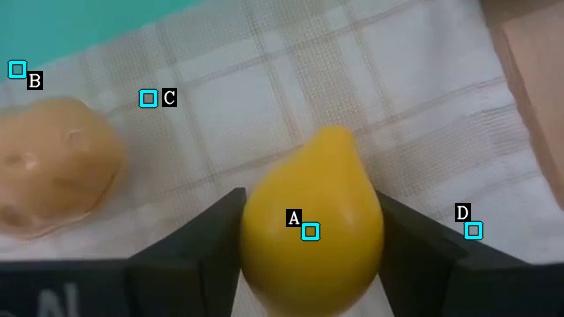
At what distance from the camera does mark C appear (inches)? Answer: 4.6
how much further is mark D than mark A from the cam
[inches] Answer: 1.3
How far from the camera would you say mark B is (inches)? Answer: 4.8
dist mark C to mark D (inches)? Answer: 5.4
